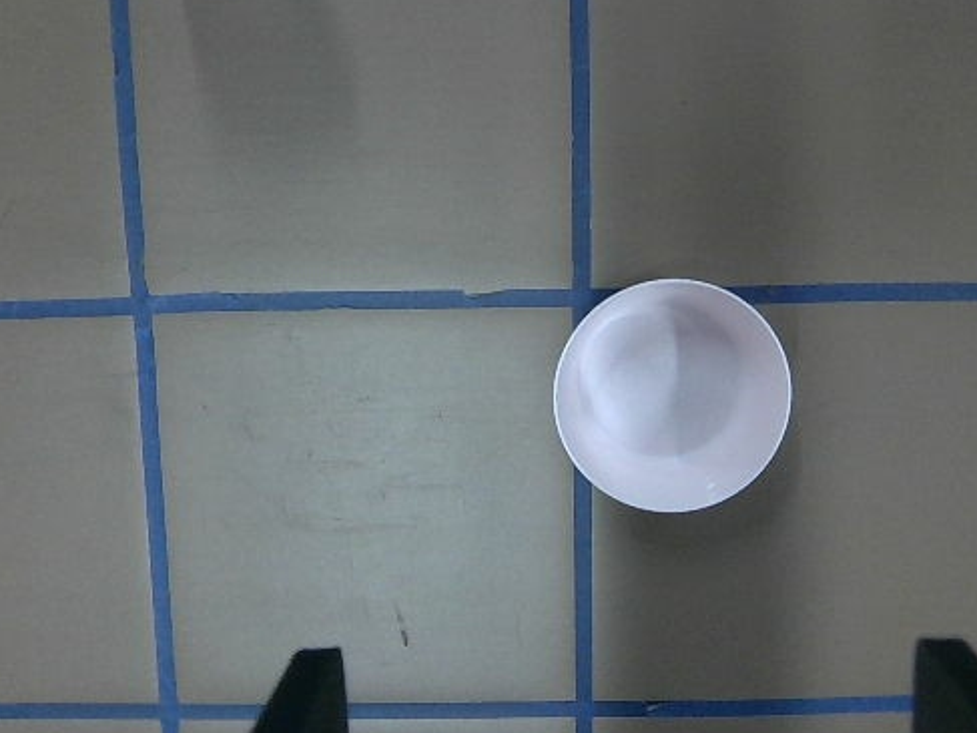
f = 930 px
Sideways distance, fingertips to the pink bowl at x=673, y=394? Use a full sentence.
Measured sideways from the fingers, the position of the pink bowl is 5.1 cm right.

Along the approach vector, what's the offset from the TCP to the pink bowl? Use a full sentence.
The along-axis distance from the fingertips to the pink bowl works out to 34.8 cm.

